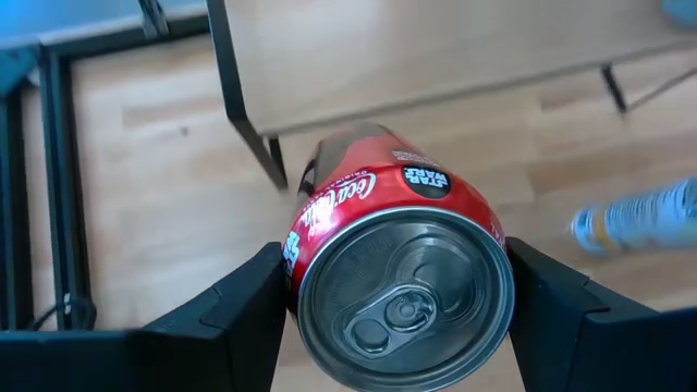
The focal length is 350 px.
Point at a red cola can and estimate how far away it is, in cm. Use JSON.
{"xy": [402, 285], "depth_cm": 8.7}
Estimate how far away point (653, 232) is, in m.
0.278
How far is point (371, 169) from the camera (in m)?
0.092
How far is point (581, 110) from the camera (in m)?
0.412
